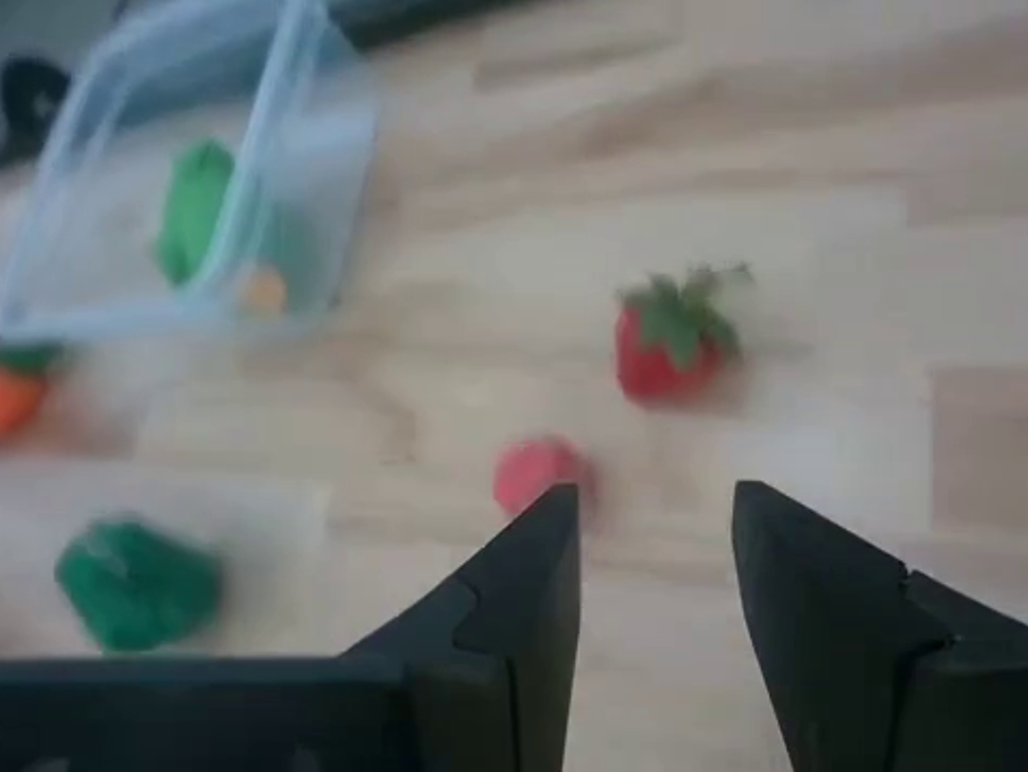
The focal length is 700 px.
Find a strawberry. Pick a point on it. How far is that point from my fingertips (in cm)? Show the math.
Where the fingertips would meet: at (660, 508), depth ≈ 10.9 cm
Strawberry: at (677, 339), depth ≈ 19.9 cm
Ahead = object depth - fingertip depth = 19.9 - 10.9 = 9.0 cm
Right of the fingertips ≈ 1.4 cm
Down from the fingertips ≈ -3.2 cm
Distance = sqrt(ahead^2 + right^2 + down^2) = sqrt(9.0^2 + 1.4^2 + (-3.2)^2) = 9.7 cm
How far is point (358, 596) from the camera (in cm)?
25.8
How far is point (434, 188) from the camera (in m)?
0.311
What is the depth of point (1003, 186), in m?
0.199
